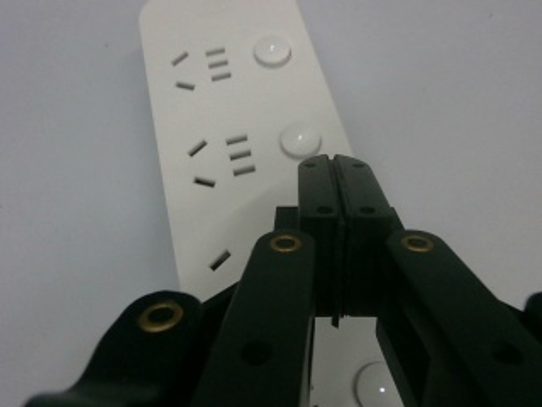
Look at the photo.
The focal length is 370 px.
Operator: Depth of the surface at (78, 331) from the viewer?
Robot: The camera is separated from the surface at (78, 331) by 14.5 cm.
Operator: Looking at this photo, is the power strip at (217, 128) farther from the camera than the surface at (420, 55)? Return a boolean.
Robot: false
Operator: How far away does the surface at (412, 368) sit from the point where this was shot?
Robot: From where the picture was taken, the surface at (412, 368) is about 6.7 cm away.
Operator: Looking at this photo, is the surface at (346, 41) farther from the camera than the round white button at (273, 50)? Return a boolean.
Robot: true
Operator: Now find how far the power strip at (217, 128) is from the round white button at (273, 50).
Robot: In the real scene, the round white button at (273, 50) and the power strip at (217, 128) are separated by 4.0 cm, point to point.
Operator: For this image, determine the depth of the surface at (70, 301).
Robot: The depth at the surface at (70, 301) is 15.0 cm.
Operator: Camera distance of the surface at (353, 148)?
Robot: The camera is separated from the surface at (353, 148) by 16.8 cm.
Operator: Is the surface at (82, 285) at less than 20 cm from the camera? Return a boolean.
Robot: true
